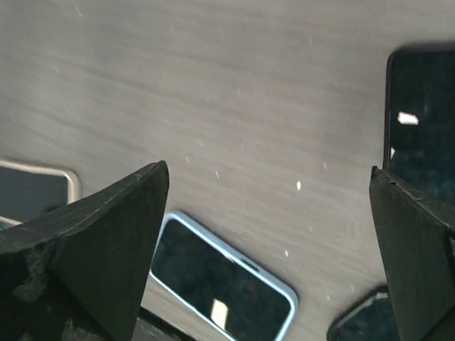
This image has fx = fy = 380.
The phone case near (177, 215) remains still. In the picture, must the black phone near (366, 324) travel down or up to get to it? Up.
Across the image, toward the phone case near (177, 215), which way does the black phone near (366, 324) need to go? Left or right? Left.
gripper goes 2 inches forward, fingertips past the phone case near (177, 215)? Nope.
